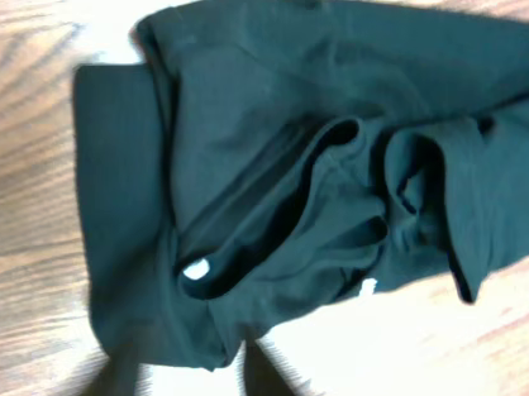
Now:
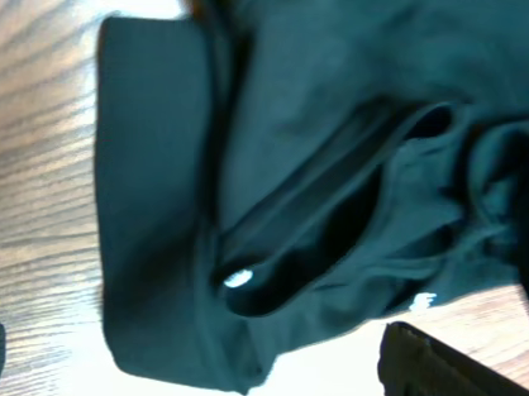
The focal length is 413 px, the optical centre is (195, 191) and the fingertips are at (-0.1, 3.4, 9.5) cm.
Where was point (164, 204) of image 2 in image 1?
[134, 213]
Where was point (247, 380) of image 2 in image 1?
[211, 357]
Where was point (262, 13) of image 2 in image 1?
[185, 59]
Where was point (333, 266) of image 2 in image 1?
[271, 255]
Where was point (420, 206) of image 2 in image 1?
[348, 203]
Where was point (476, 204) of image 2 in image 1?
[394, 198]
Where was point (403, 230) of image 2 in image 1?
[333, 224]
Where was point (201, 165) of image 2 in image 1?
[159, 178]
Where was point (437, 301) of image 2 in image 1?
[382, 288]
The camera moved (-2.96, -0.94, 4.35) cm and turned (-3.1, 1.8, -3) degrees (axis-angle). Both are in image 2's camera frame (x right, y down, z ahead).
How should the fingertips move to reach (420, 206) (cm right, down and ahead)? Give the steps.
Match in image 1: (348, 203)
Lens distortion: small
With the camera's turn undone = (348, 203) rotated by (3.1, -1.8, 3) degrees = (333, 188)
Shift in x = 333 - 420 = -87 px
Pixels from centre = 333 - 195 = 138 px
Depth = (focal length * move right - pixels from centre * move ahead) / shift = (413 * (-2.96) - 138 * 4.35) / (-87) = (-1222.48 - 600.3) / (-87) = -1822.78 / (-87) = 21.0 cm
Right of the camera = (x - centre x) * depth / focal length = (420 - 195) * 21.0 / 413 = 11.4 cm
Down from the camera = (y - centre y) * depth / focal length = (206 - 191) * 21.0 / 413 = 0.8 cm
Offset = (right, down, depth) - fingertips = (11.4, 0.8, 21.0) - (-0.1, 3.4, 9.5) = (11.5, -2.6, 11.5) cm
Is that point where the fingertips would close? no
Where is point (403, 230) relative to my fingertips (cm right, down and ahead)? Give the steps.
Match in image 1: (333, 224)
Lens distortion: small
With the camera's turn undone = (333, 224) rotated by (3.1, -1.8, 3) degrees = (317, 208)
Shift in x = 317 - 403 = -86 px
Pixels from centre = 317 - 195 = 122 px
Depth = (focal length * move right - pixels from centre * move ahead) / shift = (413 * (-2.96) - 122 * 4.35) / (-86) = (-1222.48 - 530.7) / (-86) = -1753.18 / (-86) = 20.4 cm
Right of the camera = (x - centre x) * depth / focal length = (403 - 195) * 20.4 / 413 = 10.3 cm
Down from the camera = (y - centre y) * depth / focal length = (230 - 191) * 20.4 / 413 = 1.9 cm
Offset = (right, down, depth) - fingertips = (10.3, 1.9, 20.4) - (-0.1, 3.4, 9.5) = (10.4, -1.5, 10.9) cm
Is that point where the fingertips would close? no
